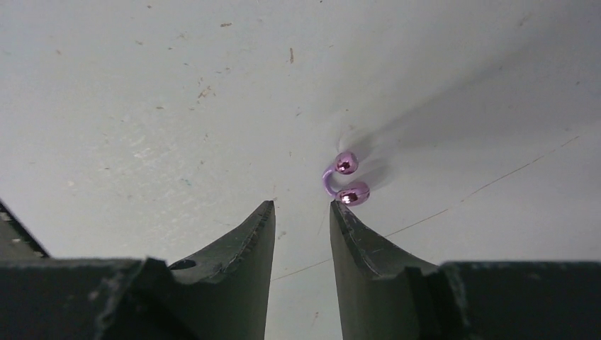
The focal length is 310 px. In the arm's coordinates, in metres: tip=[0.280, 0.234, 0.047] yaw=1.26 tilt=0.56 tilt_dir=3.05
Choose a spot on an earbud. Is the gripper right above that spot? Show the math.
Earbud: pixel (354, 194)
Spot straight below the gripper: (310, 180)
Error right in the image ≈ 0.026 m
Error up in the image ≈ -0.006 m
Image right, in the arm's axes = (cos(yaw), sin(yaw)) = (cos(1.26), sin(1.26)) = (0.306, 0.952)
Image up, in the arm's axes = (-sin(yaw), cos(yaw)) = (-0.952, 0.306)
Move = error right × image right + error up × image up = 0.026 × (0.306, 0.952) + (-0.006) × (-0.952, 0.306) = (0.014, 0.023) m
New position = tip + move = (0.280, 0.234) + (0.014, 0.023) = (0.294, 0.257) m
Length of the move = √(0.014² + 0.023²) = 0.027 m
Lined up (within 0.02 m)? 0.027 ≥ 0.02, so no
